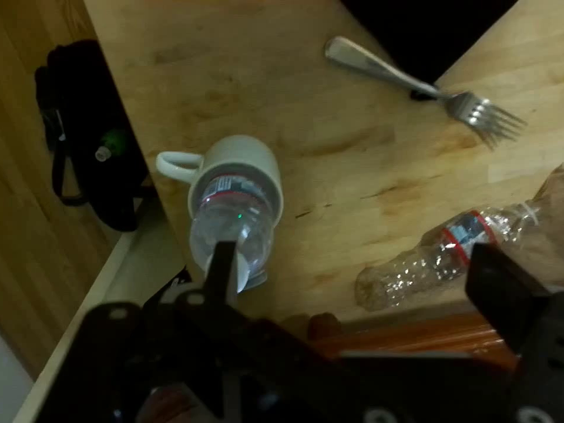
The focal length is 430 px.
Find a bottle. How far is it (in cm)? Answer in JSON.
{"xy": [429, 265], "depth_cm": 46.7}
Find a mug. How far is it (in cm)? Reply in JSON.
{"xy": [241, 156], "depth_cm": 35.4}
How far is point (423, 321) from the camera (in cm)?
40.8
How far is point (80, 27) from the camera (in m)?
1.191
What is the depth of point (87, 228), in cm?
149.1
